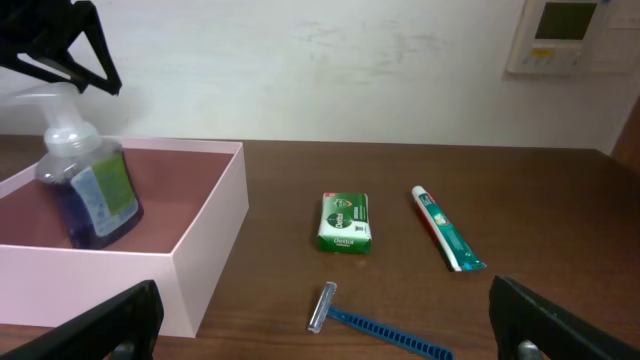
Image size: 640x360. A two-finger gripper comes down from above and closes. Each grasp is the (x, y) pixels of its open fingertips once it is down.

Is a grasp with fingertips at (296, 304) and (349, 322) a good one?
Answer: Yes

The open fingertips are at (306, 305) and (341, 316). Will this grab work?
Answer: Yes

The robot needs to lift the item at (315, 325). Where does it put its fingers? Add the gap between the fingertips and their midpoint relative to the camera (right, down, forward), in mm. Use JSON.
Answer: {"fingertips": [[306, 305], [340, 317]], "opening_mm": 32, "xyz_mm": [5, 116, 283]}

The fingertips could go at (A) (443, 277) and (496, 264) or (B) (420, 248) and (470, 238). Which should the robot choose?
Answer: B

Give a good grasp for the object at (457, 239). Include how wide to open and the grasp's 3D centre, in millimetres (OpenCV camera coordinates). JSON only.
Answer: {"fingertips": [[411, 230], [466, 234]], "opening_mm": 65, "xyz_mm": [144, 63, 385]}

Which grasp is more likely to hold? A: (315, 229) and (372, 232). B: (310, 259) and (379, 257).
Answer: A

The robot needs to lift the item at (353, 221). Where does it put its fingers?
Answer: [[311, 226], [375, 229]]

